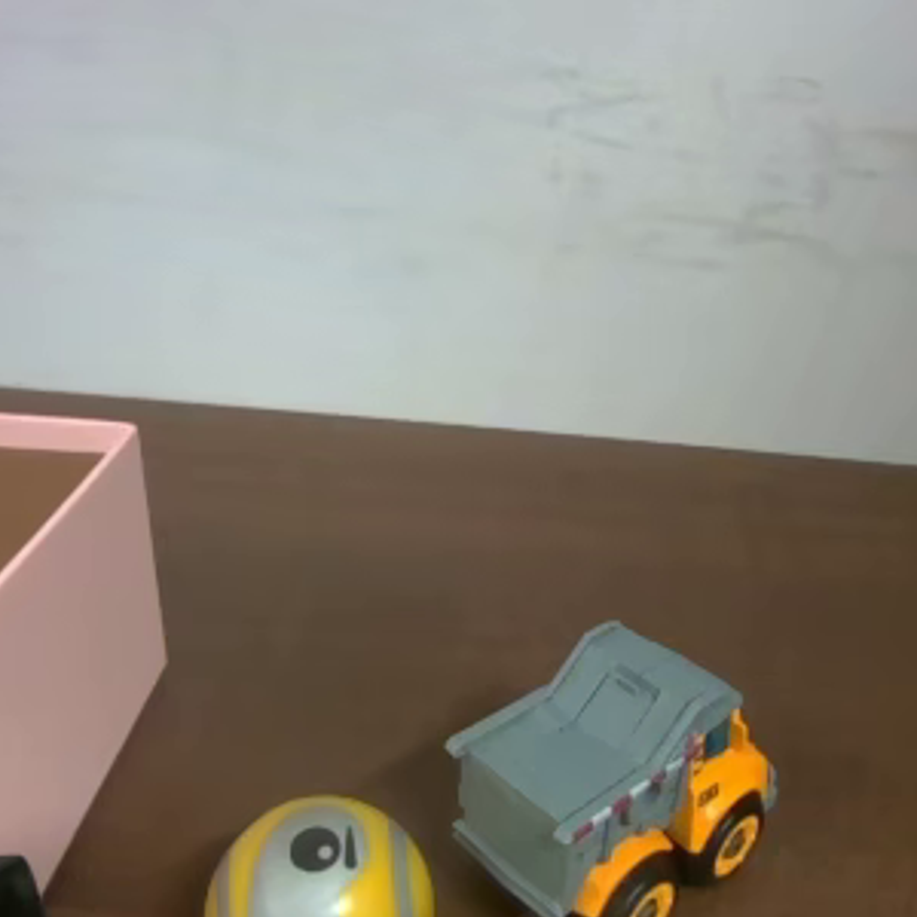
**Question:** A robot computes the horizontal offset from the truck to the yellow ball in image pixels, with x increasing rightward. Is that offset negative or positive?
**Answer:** negative

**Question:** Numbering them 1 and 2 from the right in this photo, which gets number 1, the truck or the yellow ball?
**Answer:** the truck

